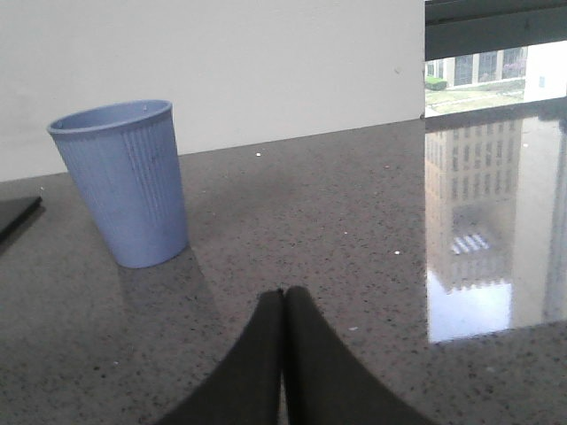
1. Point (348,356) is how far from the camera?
0.074 metres
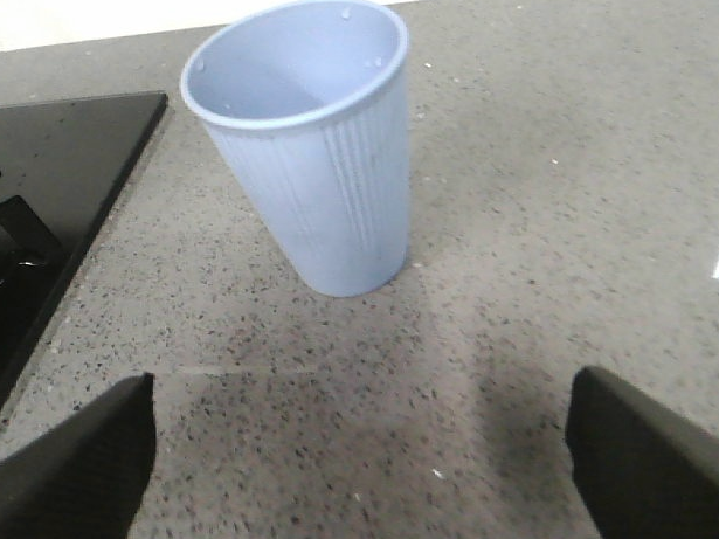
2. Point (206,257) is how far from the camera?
0.299 metres
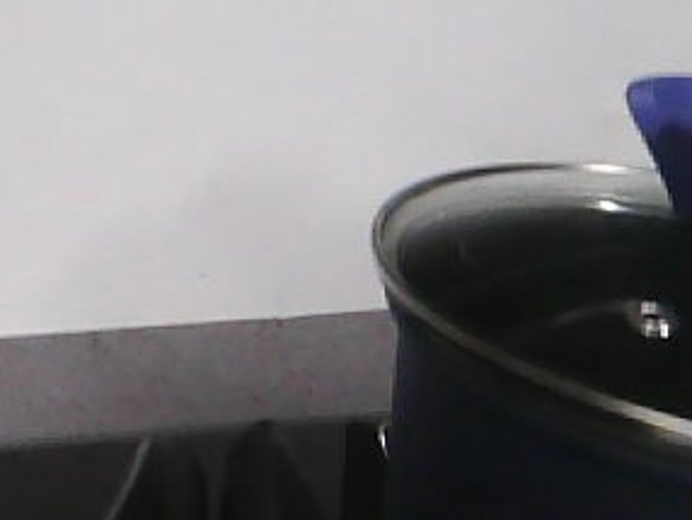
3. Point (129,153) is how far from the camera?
0.525 metres
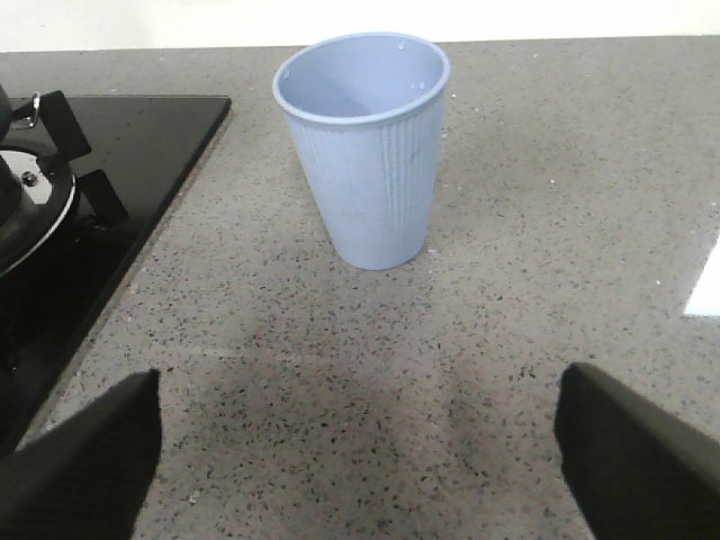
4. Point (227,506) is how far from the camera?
0.231 metres
